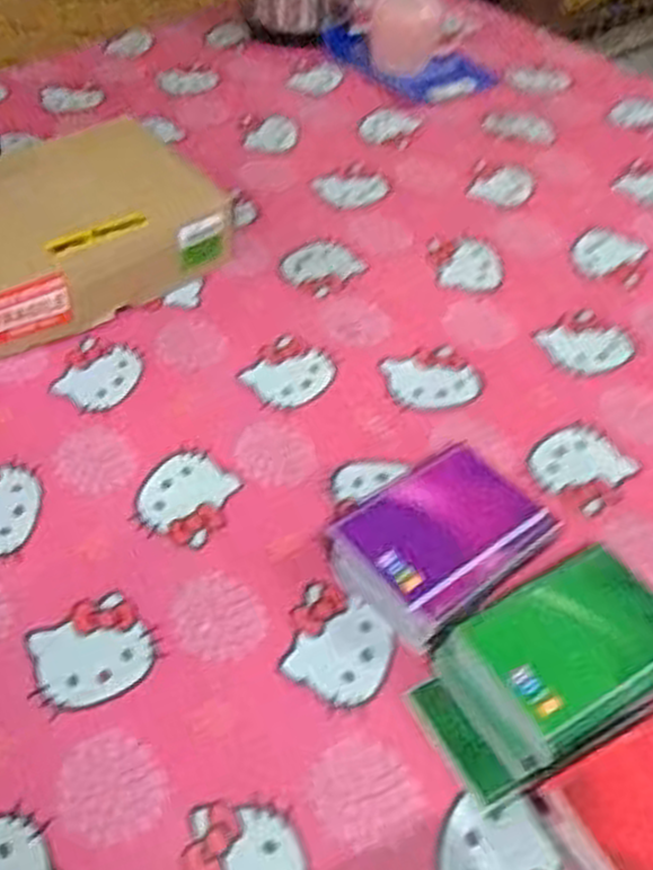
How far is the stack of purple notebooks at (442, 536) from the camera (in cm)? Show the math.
Endpoints: (360, 601), (503, 475)
True size: about 13.3 cm
Size in the image = sqrt((503 - 360)^2 + (601 - 475)^2) = 191 px
Focal length: about 880 px
Depth = focal length * true size / size in the image = 880 * 13.3 / 191 = 61.3 cm
